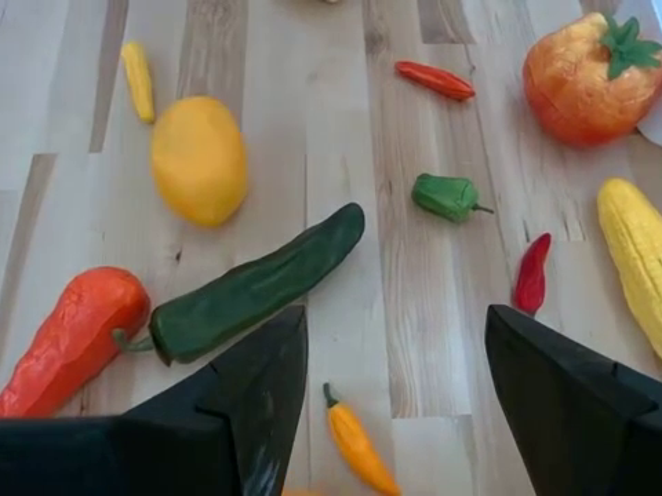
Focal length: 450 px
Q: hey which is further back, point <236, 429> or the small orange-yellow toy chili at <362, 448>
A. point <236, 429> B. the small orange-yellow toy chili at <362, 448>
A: B.
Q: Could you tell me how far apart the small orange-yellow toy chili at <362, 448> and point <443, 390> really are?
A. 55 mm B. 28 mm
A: A.
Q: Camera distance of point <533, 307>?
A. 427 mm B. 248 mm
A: B.
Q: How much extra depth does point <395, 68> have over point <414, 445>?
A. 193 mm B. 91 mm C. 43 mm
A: B.
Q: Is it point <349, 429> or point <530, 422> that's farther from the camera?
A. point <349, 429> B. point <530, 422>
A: A.
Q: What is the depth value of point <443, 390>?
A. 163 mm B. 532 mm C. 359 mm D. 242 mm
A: D.
